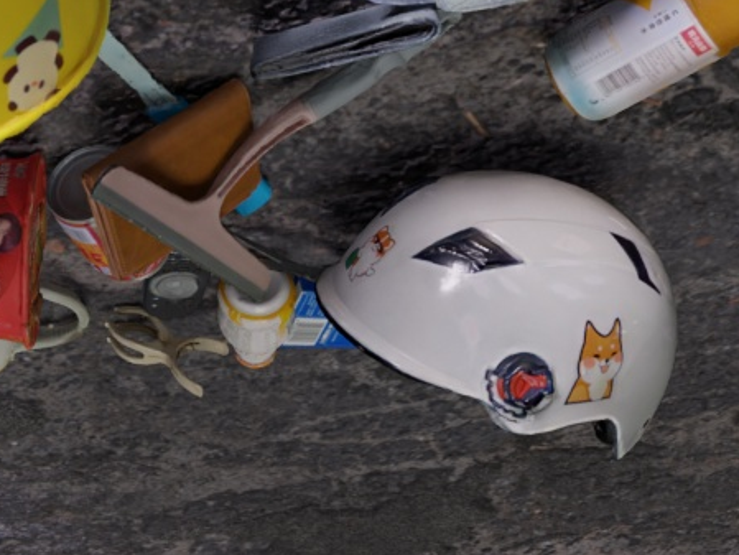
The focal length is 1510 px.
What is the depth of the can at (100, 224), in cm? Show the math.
Edges: (71, 152), (140, 281)
Physical span ≈ 10.5 cm
Apparent span = sqrt((140 - 71)^2 + (281 - 152)^2) = 146 px
Depth = focal length * physical span / apparent span = 1510 * 10.5 / 146 = 108.6 cm
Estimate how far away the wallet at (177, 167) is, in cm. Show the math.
Edges: (92, 215), (252, 119)
Physical span ≈ 12.8 cm
Apparent span = sqrt((252 - 92)^2 + (215 - 119)^2) = 187 px
Depth = focal length * physical span / apparent span = 1510 * 12.8 / 187 = 103.4 cm
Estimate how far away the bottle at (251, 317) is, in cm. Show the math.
Edges: (270, 271), (270, 364)
Physical span ≈ 7.6 cm
Apparent span = 364 - 271 = 93 px
Depth = focal length * physical span / apparent span = 1510 * 7.6 / 93 = 123.4 cm
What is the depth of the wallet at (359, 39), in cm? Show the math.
Edges: (249, 62), (445, 17)
Physical span ≈ 12.7 cm
Apparent span = sqrt((445 - 249)^2 + (62 - 17)^2) = 201 px
Depth = focal length * physical span / apparent span = 1510 * 12.7 / 201 = 95.4 cm
